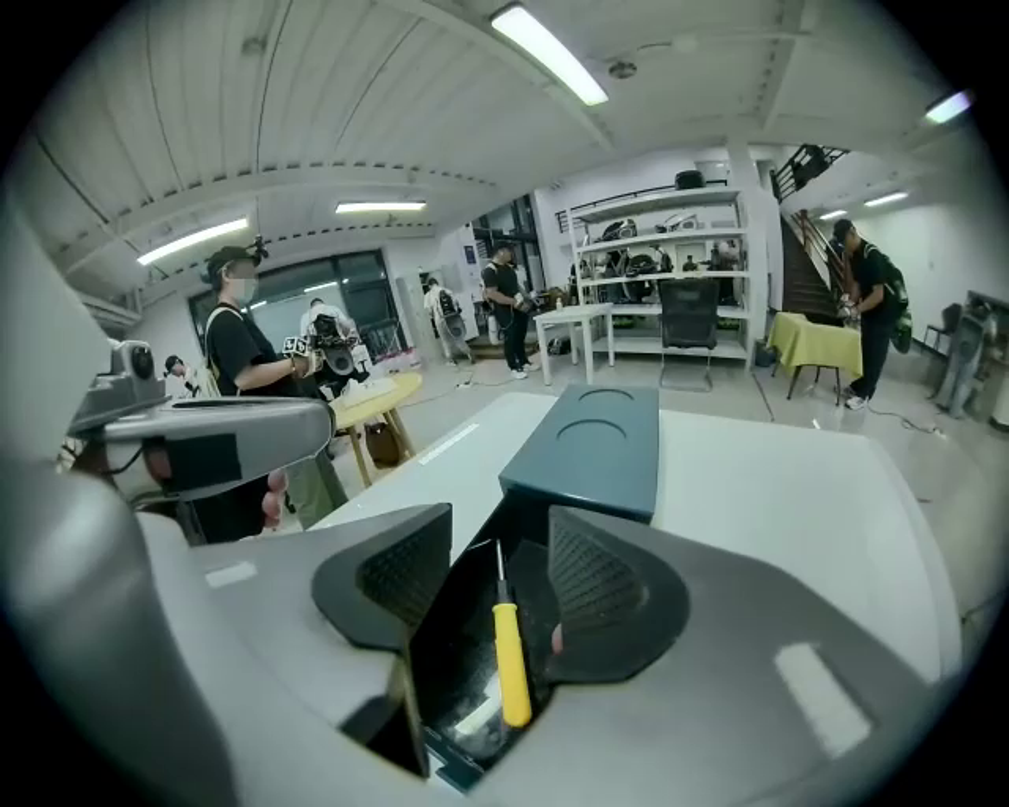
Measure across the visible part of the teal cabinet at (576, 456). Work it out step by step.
True span ≈ 15.3 cm
Edge pixels: (514, 456), (658, 456)
Apparent span = 658 - 514 = 144 px
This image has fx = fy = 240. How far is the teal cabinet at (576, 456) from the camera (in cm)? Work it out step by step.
Depth = focal length * true span / apparent span = 240 * 15.3 / 144 = 25.5 cm
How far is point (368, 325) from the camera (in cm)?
437.7
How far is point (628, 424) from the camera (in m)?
0.271
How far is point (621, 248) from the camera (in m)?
2.588
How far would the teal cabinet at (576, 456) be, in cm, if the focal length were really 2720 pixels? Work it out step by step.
Depth = focal length * true span / apparent span = 2720 * 15.3 / 144 = 289.0 cm
